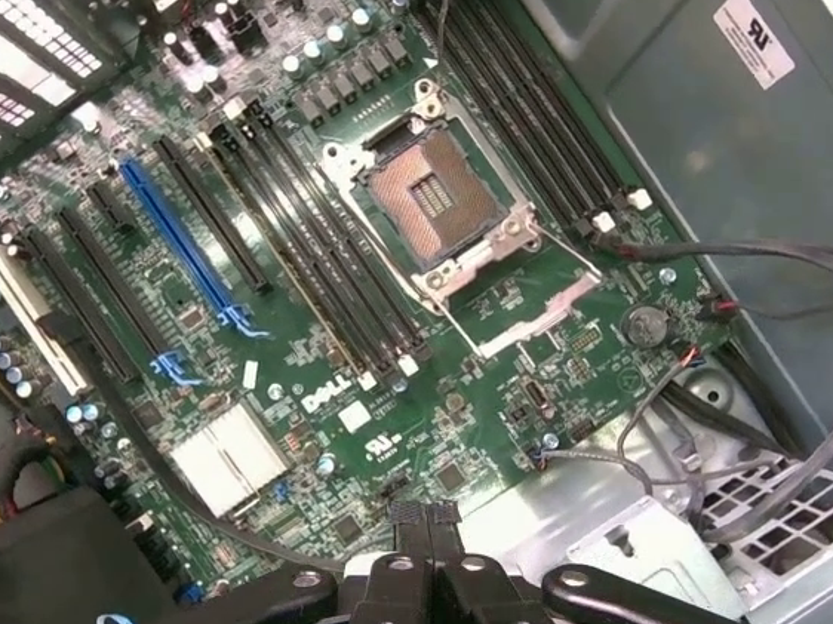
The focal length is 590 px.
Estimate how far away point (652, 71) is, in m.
0.236
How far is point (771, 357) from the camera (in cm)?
28.6
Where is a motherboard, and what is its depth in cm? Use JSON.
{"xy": [298, 257], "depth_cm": 29.3}
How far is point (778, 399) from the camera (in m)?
0.302
